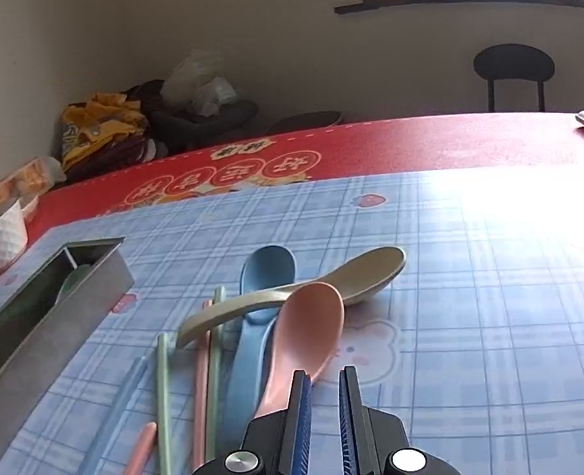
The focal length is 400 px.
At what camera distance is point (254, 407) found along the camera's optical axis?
16.6 centimetres

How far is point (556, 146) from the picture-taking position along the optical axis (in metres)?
0.37

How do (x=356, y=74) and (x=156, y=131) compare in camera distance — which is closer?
(x=156, y=131)

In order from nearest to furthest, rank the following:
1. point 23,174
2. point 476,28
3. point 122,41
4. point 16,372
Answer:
point 16,372
point 23,174
point 476,28
point 122,41

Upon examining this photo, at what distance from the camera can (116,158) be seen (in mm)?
888

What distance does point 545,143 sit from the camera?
379 millimetres

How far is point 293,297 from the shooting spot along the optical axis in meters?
0.22

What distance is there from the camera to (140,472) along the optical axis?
160 mm

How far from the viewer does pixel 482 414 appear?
0.482ft

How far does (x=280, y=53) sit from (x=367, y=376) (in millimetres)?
1222

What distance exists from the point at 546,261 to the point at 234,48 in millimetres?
1254

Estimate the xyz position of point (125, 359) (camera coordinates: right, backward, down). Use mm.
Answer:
(-112, -241, 78)

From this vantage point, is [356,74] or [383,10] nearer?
[383,10]

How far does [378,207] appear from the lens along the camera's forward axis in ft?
1.08

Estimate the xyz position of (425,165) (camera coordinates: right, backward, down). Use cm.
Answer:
(13.2, -38.4, -7.4)

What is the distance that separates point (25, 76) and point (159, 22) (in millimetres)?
536

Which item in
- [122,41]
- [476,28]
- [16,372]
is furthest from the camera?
[122,41]

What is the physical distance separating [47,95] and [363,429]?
1.25 m

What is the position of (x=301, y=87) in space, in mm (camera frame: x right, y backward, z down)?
(23, -1247, -492)

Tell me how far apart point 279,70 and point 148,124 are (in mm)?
457

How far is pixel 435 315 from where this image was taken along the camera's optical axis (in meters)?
0.21

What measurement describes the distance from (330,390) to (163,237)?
26.6cm

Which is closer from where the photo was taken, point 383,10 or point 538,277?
point 538,277
